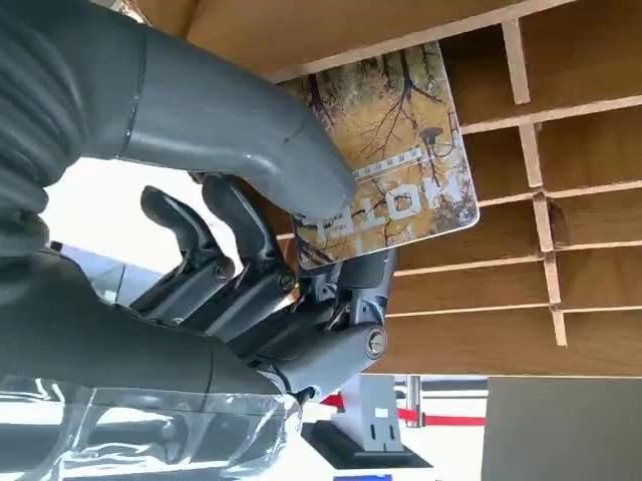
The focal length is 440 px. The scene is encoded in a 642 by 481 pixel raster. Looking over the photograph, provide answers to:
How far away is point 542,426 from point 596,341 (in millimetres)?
137

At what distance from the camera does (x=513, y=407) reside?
30.6 centimetres

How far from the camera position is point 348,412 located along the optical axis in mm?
1511

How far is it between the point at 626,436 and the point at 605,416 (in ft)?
0.05

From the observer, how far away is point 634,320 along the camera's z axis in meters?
0.18

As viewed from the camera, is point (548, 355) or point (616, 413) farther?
point (616, 413)

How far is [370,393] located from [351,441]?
0.17 m

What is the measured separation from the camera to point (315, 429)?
4.983ft

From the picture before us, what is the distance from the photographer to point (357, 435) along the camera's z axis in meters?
1.45

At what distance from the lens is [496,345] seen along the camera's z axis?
0.685 feet

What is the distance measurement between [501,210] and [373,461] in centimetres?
147.5

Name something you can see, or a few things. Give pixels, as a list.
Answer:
- card (388, 165)

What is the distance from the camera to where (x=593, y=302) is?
166 millimetres

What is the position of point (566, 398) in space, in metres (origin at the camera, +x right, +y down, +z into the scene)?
(0.170, 0.110, 0.288)

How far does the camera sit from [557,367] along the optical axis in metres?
0.19

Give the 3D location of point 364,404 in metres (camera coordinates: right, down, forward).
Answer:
(0.152, 0.565, 1.481)
